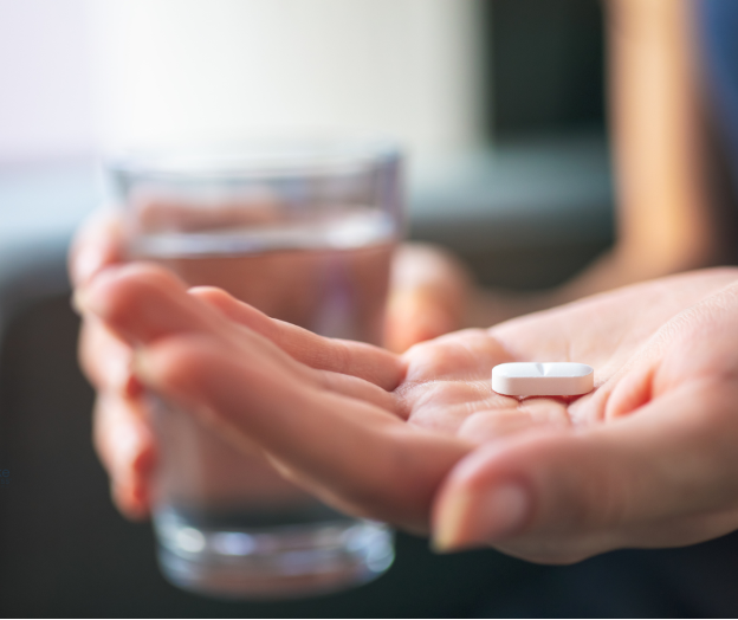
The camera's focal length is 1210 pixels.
**Question:** depth from camera for the clear glass located at 293,276
[cm]
**Answer:** 28.8 cm

**Question:** I need the length of the clear glass located at 293,276. [cm]
**Answer:** 11.5 cm

**Question:** Distance of the white pill located at 543,379 from the lens? [cm]
**Answer:** 22.0 cm

**Question:** Estimate the white pill located at 543,379's real width, not how big it looks in the image. [cm]
**Answer:** 0.6 cm

